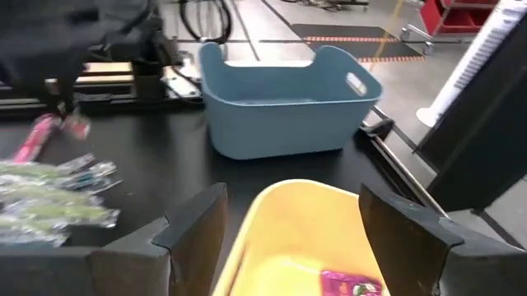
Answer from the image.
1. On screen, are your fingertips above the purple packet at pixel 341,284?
Yes.
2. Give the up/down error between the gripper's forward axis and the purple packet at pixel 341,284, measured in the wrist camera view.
Down 18.2 cm.
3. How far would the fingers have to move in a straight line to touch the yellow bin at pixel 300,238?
Roughly 19.9 cm.
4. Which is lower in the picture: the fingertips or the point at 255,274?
The point at 255,274.
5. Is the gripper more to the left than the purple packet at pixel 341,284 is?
Yes.
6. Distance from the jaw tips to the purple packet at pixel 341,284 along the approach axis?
Roughly 12.3 cm.
